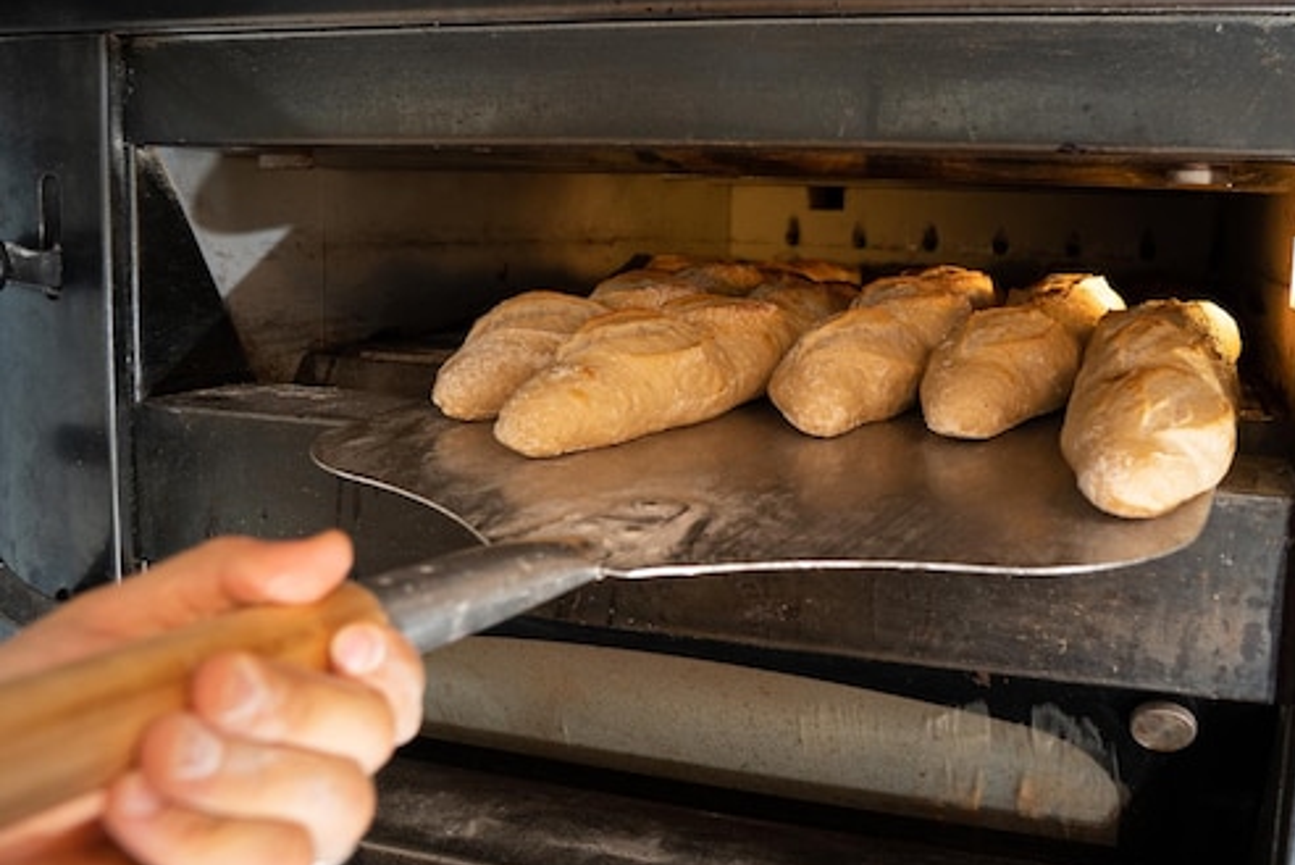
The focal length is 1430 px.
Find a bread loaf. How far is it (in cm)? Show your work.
Pixel: (660, 369)
Edges: (497, 432), (852, 290)
Size in the image = sqrt((852 - 497)**2 + (432 - 290)**2) = 382 px
Real size ~ 21.3 cm
Distance = focal length * real size / size in the image = 1430 * 21.3 / 382 = 79.7 cm
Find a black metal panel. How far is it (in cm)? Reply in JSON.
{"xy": [768, 88], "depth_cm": 73.3}
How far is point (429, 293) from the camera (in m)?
1.04
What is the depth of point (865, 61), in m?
0.72
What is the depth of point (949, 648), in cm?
70.5
